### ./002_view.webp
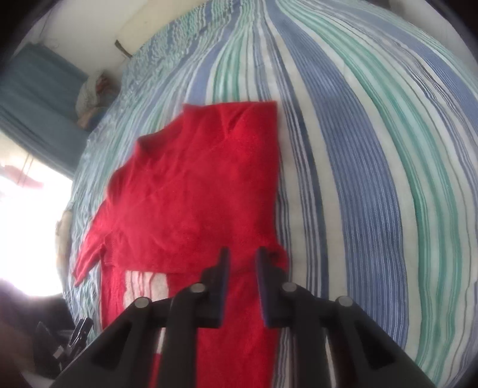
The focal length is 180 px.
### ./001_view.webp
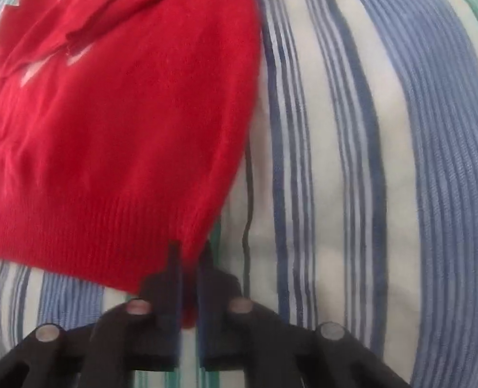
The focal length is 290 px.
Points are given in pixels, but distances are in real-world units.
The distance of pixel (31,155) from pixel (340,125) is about 0.184m.
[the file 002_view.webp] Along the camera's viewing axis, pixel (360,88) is 0.138m out.
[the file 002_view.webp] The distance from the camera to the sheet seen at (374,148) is 0.123m.
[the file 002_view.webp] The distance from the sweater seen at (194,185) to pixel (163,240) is 0.074m.
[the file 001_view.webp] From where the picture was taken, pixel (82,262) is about 0.133m away.
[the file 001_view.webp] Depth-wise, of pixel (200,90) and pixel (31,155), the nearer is pixel (200,90).
